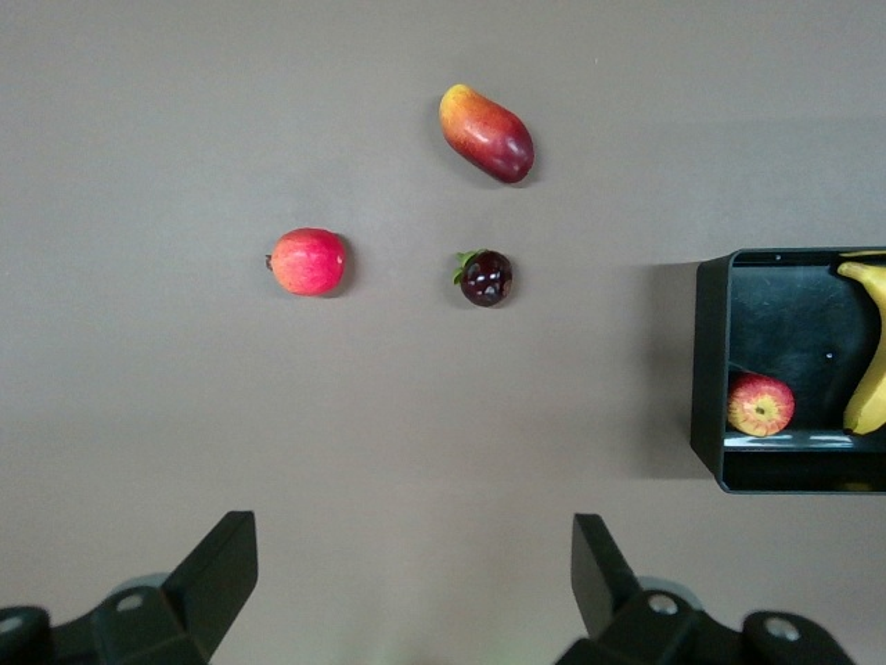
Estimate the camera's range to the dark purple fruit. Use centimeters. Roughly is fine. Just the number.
57
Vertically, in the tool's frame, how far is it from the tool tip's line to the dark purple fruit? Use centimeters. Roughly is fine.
up by 9
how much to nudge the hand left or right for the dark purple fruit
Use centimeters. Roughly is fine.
right by 5
